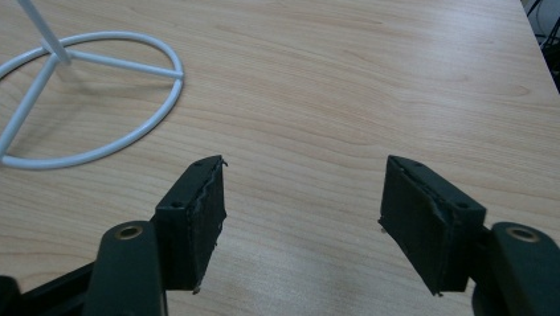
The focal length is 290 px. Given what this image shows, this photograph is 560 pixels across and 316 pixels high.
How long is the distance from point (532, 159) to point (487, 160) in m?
0.029

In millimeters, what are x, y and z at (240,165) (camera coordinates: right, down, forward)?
(-23, 5, 166)

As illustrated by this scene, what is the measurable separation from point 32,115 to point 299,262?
19.3 cm

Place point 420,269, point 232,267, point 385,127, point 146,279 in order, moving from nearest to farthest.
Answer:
point 146,279
point 420,269
point 232,267
point 385,127

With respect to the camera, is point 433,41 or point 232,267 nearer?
point 232,267

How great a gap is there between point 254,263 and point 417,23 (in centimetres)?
26.3

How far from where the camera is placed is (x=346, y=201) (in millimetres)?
154

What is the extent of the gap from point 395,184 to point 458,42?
227 mm

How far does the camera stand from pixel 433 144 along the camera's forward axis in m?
0.180

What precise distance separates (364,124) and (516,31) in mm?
205

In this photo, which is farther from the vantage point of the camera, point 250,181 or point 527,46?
point 527,46

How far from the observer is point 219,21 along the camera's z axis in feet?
0.852

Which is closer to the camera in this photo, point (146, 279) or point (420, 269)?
point (146, 279)

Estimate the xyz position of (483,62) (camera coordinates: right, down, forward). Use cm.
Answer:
(16.6, -7.8, 23.3)

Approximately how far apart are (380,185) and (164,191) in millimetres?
118

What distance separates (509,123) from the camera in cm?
19.3

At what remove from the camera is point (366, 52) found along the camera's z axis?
23.7 cm

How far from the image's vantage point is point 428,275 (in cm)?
7.5

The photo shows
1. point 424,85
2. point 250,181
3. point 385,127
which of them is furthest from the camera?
point 424,85

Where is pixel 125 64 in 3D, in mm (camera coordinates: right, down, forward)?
(-111, -67, 204)

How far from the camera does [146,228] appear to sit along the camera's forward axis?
2.62 inches

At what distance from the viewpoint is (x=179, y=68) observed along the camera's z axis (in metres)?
0.210

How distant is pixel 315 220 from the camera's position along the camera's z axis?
0.482 feet
